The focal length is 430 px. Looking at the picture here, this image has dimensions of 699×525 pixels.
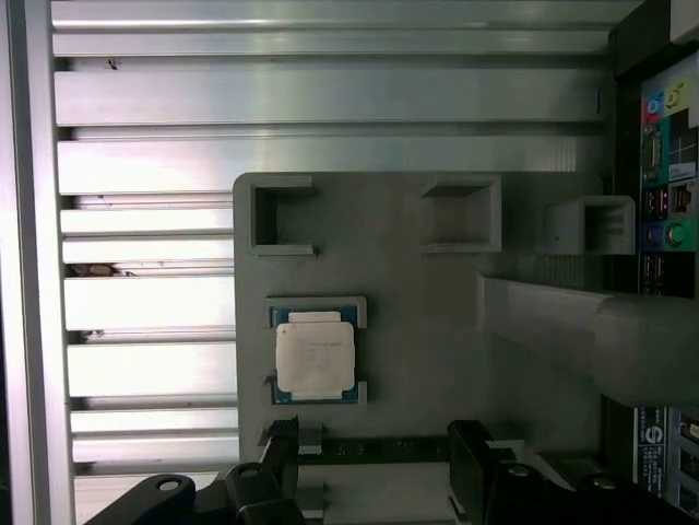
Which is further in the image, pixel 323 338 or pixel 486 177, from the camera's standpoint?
pixel 323 338

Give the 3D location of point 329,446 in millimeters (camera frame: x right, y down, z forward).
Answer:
(-11, 102, 245)

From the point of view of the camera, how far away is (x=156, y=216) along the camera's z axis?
0.25 m

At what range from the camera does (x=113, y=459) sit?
25.9 cm

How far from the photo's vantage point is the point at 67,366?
0.25 m

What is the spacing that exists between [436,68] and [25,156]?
245 millimetres

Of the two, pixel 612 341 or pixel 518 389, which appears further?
pixel 518 389

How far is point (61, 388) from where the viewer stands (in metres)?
0.25

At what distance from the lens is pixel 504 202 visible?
9.89 inches

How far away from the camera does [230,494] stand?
97mm

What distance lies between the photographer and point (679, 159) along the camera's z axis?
21.3 cm

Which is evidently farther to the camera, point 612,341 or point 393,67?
point 393,67

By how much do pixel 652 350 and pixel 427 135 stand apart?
0.18m

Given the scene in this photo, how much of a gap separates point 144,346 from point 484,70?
259mm

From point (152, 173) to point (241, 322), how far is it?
0.10m

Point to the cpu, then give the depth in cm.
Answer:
(315,359), 23.7 cm

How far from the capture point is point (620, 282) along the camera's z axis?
247 mm

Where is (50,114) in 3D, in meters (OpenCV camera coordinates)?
(-0.173, -0.089, 0.247)
